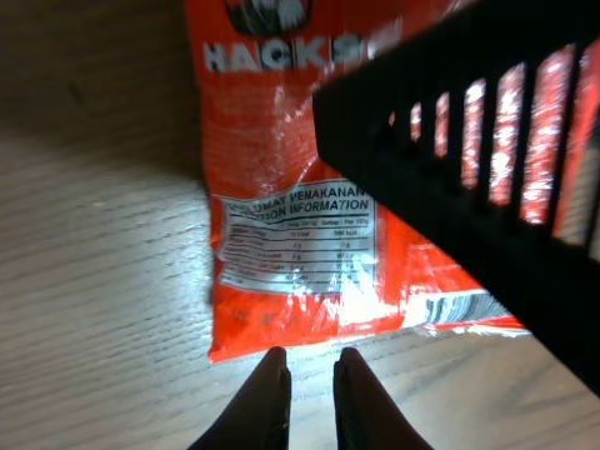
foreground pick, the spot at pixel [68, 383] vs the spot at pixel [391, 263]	spot at pixel [391, 263]
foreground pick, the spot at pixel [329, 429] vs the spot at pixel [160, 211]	spot at pixel [160, 211]
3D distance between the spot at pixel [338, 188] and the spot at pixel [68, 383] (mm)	118
